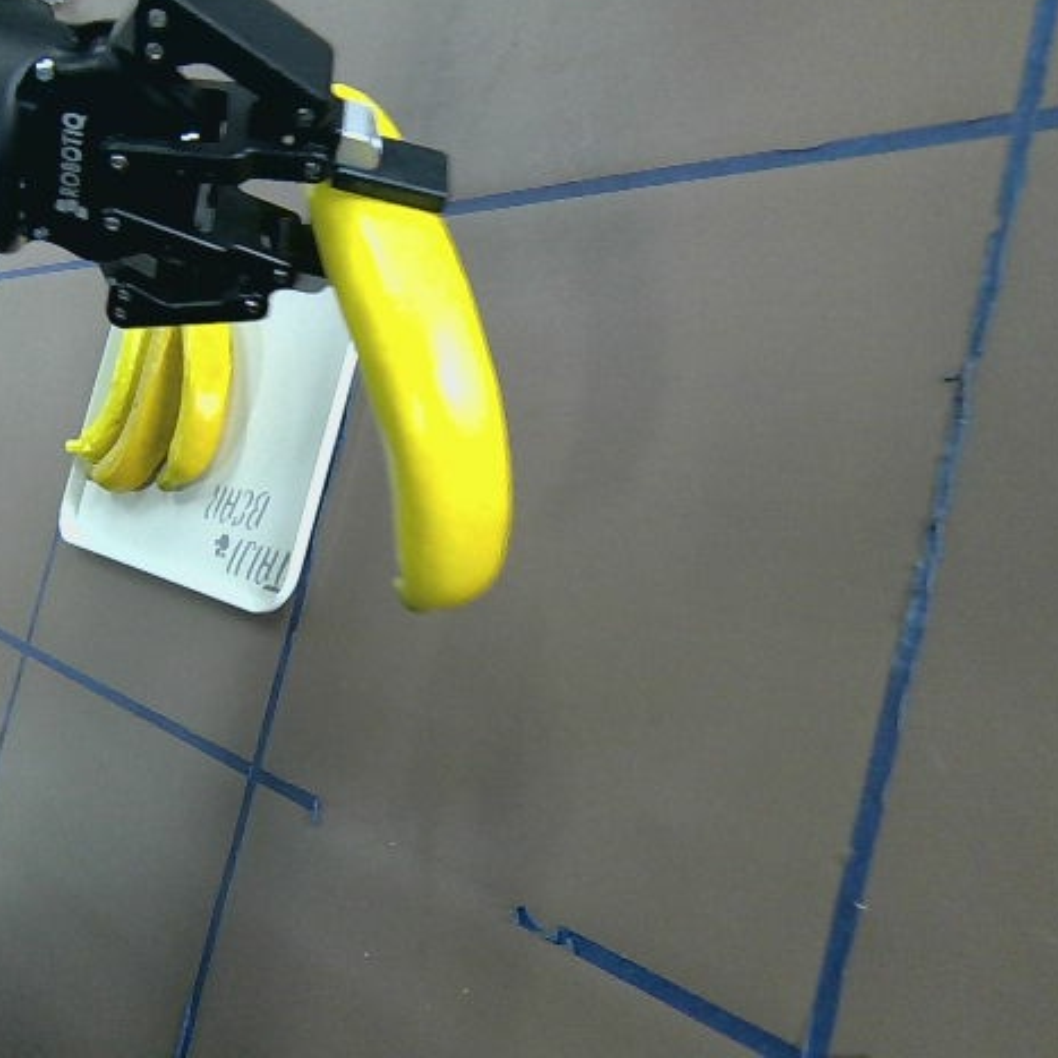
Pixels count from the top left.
Quick one: is the banana at (445, 569) under 0.7 inches wide? Yes or no?
No.
how long the banana at (445, 569) in real life
No need to be exact.
Approx. 5 inches.
What's the z-distance of the banana at (445, 569) from the camera? No need to be exact.
Approx. 14 inches.
